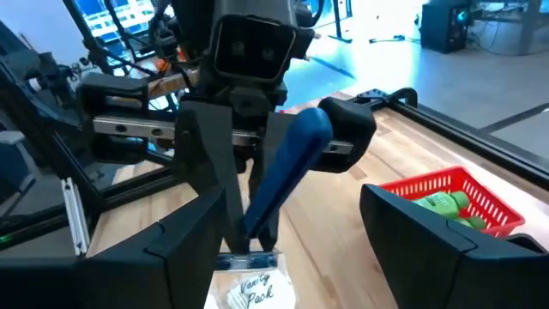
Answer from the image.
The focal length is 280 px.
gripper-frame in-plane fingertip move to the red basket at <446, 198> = right: 21.5 centimetres; down: 12.8 centimetres
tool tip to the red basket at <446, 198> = 33.6 centimetres
